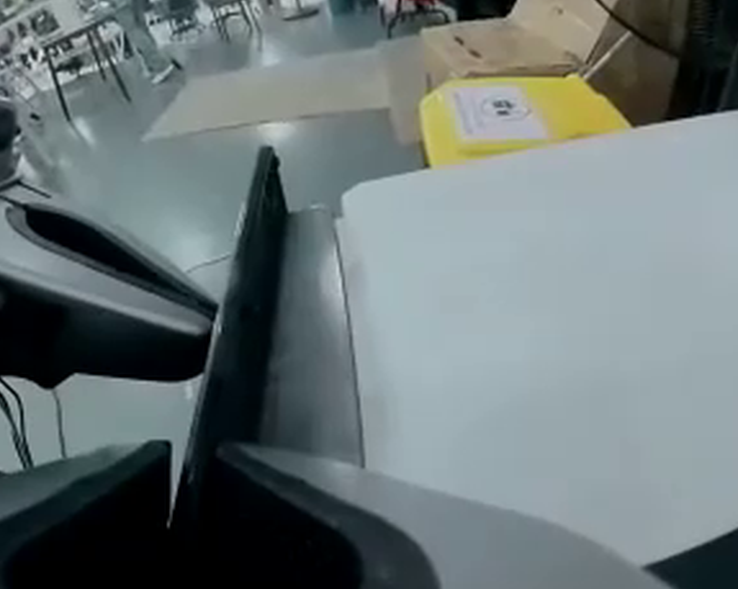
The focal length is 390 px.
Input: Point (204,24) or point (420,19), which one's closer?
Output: Point (420,19)
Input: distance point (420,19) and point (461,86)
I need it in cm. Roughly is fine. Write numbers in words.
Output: Two hundred fifty-seven centimetres
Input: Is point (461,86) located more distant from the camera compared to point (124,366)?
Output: Yes
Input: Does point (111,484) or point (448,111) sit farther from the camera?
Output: Point (448,111)
